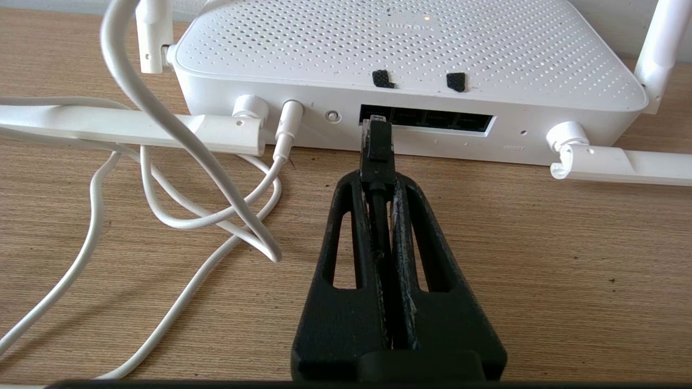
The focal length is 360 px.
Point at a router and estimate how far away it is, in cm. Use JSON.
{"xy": [279, 50], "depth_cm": 15.6}
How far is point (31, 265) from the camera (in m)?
0.127
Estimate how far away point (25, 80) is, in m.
0.192
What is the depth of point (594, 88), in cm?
15.2
